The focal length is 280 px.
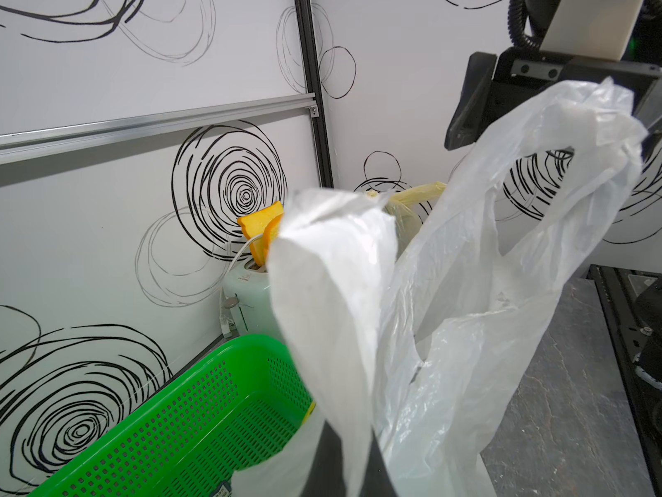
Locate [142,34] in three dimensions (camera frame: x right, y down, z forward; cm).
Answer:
(-31.1, -33.2, 47.9)

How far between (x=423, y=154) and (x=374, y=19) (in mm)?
327

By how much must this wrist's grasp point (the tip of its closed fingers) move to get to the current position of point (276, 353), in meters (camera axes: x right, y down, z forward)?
(-0.091, 0.105, 0.348)

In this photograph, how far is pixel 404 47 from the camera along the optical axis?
0.67 meters

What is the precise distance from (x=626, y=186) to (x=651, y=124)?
0.05m

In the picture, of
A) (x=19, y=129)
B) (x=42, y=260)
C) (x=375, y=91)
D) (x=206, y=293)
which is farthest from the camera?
(x=375, y=91)

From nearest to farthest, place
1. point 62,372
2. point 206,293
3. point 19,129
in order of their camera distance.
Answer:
1. point 19,129
2. point 62,372
3. point 206,293

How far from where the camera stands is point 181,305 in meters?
0.60

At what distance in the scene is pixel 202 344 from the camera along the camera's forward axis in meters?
0.64

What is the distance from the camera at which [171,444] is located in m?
0.41

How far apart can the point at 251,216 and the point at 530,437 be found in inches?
21.95

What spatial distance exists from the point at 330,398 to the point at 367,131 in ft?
2.70

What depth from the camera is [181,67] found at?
535 mm

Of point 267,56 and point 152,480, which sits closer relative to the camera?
point 152,480

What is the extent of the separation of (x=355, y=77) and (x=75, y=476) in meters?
0.89

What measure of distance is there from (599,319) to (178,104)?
0.89 meters

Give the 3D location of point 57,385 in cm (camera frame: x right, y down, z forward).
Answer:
(-42.1, 19.7, 44.8)

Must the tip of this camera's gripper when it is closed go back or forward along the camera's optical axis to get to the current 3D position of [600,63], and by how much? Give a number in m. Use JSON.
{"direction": "forward", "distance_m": 0.078}

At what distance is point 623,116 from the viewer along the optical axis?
0.447ft

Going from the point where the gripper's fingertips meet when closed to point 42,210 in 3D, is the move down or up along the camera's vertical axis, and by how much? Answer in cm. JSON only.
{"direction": "up", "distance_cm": 10.1}

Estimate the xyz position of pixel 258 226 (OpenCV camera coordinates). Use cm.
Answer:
(-14.0, -3.9, 55.0)

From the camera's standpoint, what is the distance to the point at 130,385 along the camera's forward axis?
0.53 m

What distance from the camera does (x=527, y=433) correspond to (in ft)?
1.20

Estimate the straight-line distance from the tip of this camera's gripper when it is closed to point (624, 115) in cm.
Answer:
19.3

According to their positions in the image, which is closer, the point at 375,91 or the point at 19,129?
the point at 19,129

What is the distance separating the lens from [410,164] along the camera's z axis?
77.5cm
